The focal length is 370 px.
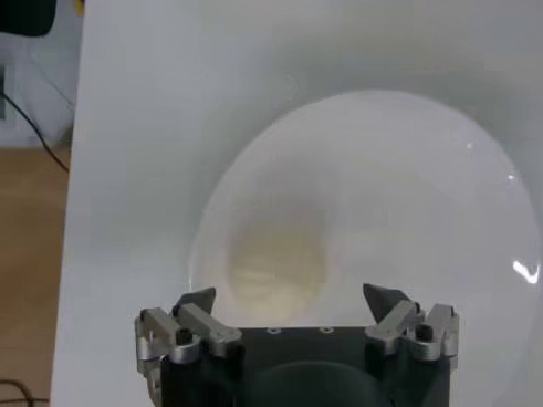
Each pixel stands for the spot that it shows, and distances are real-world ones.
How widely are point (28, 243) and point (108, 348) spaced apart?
0.89 metres

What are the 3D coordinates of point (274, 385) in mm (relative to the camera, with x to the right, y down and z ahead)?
(1, 65, 129)

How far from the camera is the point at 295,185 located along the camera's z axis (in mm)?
299

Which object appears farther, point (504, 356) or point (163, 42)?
point (504, 356)

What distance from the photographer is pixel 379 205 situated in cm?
31.4

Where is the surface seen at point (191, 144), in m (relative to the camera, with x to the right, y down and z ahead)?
(-0.064, -0.047, 0.294)

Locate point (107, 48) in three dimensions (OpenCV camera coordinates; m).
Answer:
(-0.126, -0.119, 0.281)

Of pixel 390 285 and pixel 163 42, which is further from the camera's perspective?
pixel 390 285

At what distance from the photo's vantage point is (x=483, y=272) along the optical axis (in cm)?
33.0

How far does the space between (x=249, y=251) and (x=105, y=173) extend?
12.8cm

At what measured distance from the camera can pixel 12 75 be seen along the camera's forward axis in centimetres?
74.5

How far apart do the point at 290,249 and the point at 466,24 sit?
0.25 m

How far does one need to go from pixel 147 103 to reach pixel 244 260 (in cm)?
14.6

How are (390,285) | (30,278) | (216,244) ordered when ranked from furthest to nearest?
(30,278) > (390,285) > (216,244)

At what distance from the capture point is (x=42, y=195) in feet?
3.24

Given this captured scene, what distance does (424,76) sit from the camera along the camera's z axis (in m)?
0.32

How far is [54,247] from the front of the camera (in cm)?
100.3

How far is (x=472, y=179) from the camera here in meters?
0.32

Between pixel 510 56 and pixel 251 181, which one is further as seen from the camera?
pixel 510 56

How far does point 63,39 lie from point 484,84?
77.1 centimetres

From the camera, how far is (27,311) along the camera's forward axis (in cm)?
100.9

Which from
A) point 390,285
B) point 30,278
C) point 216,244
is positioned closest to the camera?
point 216,244

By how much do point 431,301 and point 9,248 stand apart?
1089mm
